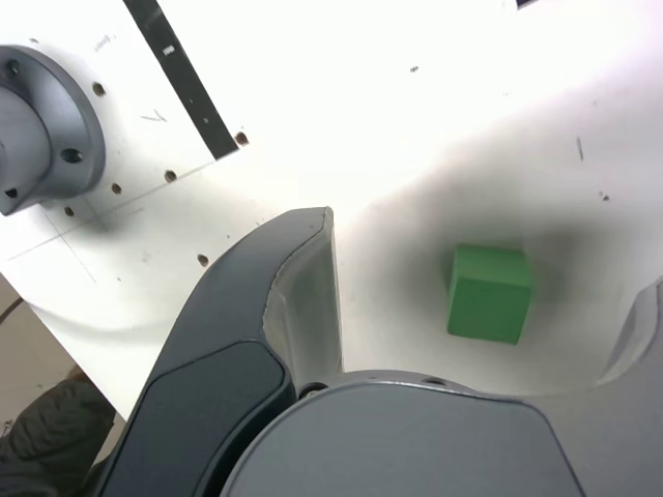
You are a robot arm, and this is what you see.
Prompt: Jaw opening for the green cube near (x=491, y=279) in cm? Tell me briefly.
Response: I'd put it at 4 cm.

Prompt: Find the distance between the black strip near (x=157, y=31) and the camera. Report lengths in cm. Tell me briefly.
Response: Approximately 24 cm.

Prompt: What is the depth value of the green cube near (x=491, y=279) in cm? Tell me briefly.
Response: Roughly 21 cm from the viewpoint.

